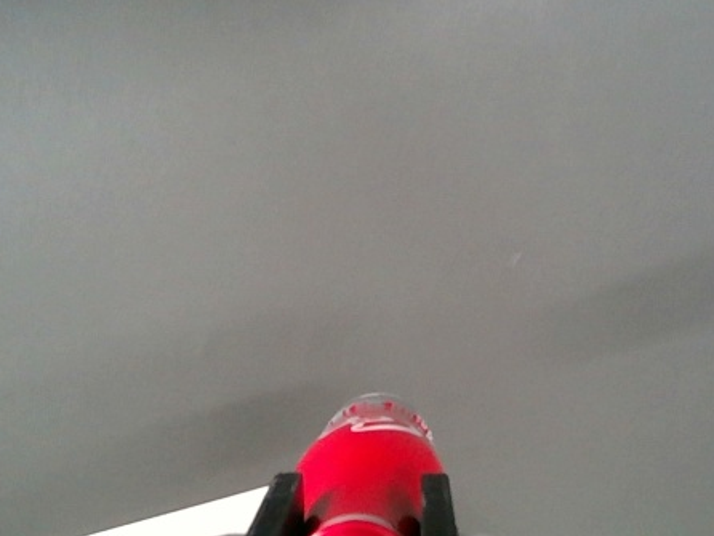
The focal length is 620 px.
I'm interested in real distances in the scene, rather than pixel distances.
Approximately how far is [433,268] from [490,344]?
3.18 inches

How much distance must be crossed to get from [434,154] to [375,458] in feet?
1.143

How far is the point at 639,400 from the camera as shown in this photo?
1.656 feet

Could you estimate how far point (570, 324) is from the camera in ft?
1.615

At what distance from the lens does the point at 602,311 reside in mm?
489

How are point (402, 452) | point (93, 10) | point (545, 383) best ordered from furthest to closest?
point (545, 383) > point (93, 10) > point (402, 452)

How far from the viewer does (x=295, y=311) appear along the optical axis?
1.633 feet

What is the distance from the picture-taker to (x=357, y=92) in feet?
1.506

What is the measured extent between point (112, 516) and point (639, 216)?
513 mm

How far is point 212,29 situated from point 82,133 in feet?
0.406

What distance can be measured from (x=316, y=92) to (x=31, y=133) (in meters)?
0.214

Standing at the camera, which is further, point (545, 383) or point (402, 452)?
point (545, 383)

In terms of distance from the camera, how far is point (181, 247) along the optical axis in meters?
0.489

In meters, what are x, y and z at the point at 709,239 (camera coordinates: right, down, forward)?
(0.280, -0.023, 0.474)

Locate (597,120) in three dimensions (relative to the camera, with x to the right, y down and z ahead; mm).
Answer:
(181, -111, 457)

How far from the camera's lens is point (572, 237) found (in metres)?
0.477

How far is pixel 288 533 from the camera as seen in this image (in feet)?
0.419

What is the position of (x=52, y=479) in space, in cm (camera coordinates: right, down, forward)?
(-26.4, 18.4, 53.8)

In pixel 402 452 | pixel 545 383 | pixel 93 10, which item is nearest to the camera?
pixel 402 452

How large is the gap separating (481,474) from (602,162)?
28.0cm

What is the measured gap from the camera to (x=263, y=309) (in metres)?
0.498

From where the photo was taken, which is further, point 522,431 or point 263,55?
point 522,431

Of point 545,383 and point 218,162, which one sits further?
point 545,383
